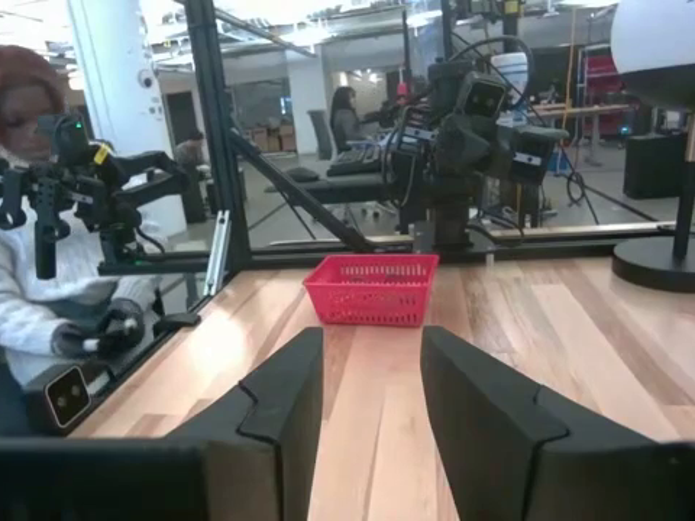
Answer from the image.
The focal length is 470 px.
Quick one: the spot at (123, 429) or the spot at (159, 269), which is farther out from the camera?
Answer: The spot at (159, 269)
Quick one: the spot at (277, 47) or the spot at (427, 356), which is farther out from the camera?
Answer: The spot at (277, 47)
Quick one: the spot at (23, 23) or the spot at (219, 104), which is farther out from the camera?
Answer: The spot at (23, 23)
